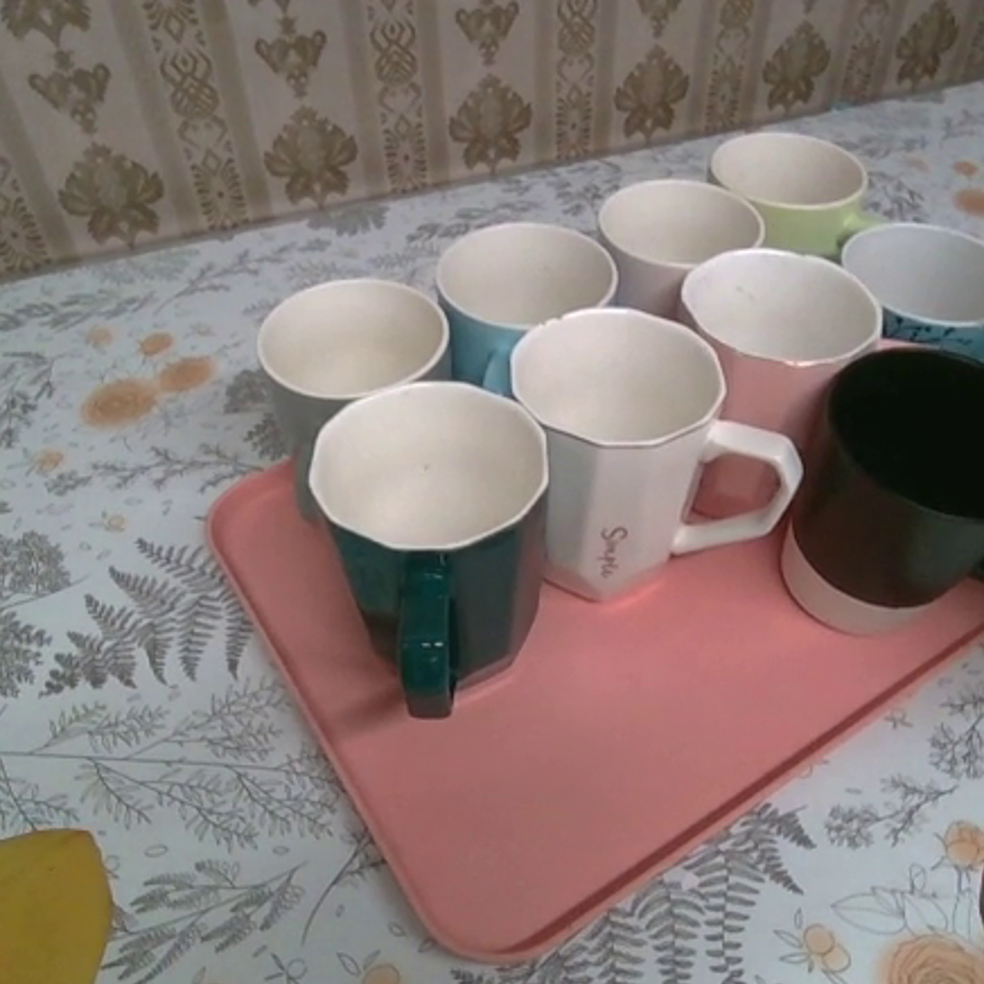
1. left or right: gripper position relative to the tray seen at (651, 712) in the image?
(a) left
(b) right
(a)
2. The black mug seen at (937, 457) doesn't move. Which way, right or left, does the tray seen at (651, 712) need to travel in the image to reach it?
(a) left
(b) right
(b)
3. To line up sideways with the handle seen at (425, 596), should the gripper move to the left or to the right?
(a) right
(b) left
(b)
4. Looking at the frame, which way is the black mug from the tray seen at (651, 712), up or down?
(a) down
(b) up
(b)
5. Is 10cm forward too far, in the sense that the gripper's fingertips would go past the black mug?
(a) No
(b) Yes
(a)
